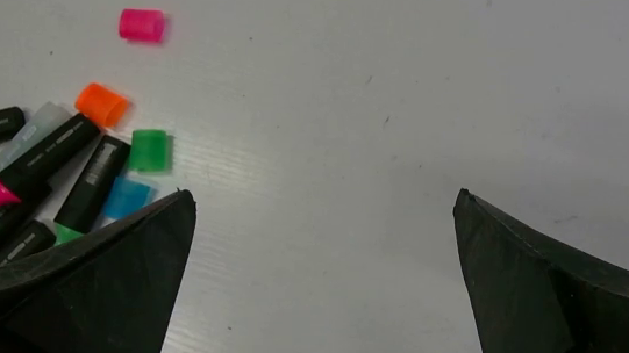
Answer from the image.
If I stand where the camera is, which way do I move my hand to go from the green cap near (151, 150) to the pink-tipped pen near (1, 196), left or right?
Answer: left
In the camera image, which way should you move to go from the green cap near (151, 150) toward the pink-tipped pen near (1, 196), left or right?
Answer: left
